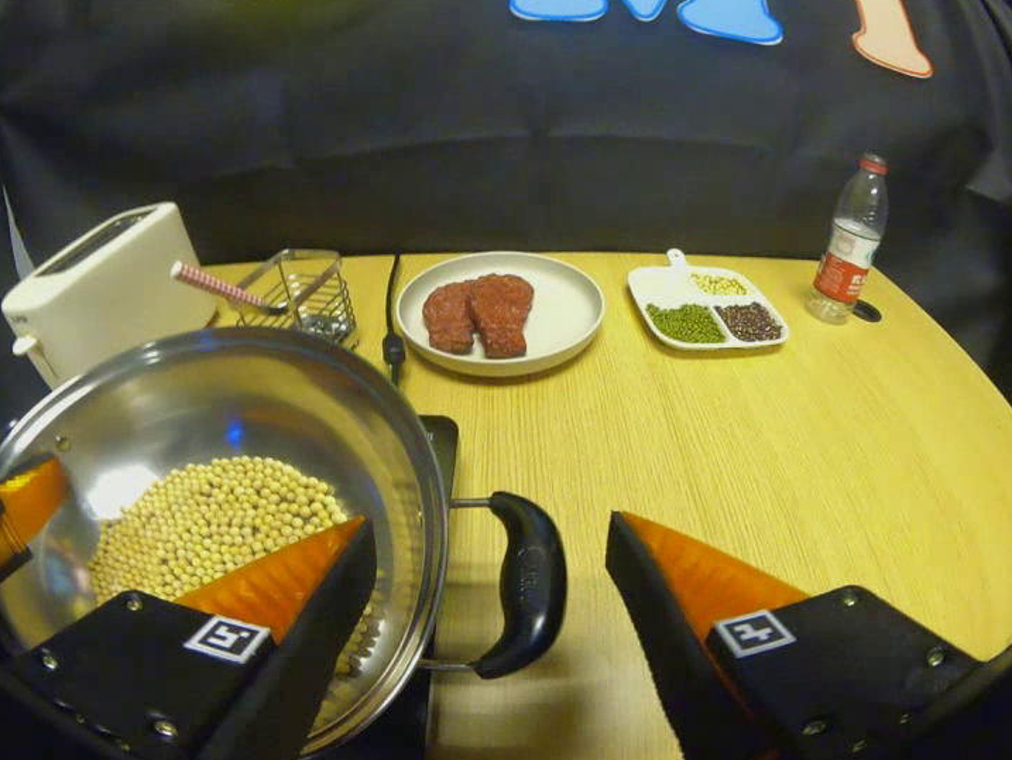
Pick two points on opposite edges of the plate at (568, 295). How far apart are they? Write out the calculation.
Actual size ~ 20.3 cm
Edge pixels: (395, 314), (603, 314)
Size in pixels = 603 - 395 = 208 px
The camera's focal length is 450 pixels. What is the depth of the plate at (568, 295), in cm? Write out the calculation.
Distance = focal length * actual size / size in pixels = 450 * 20.3 / 208 = 43.9 cm
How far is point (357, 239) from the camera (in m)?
0.59
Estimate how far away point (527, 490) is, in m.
0.29
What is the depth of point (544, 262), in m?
0.51
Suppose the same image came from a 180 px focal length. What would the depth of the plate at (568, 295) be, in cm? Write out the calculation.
Distance = focal length * actual size / size in pixels = 180 * 20.3 / 208 = 17.6 cm
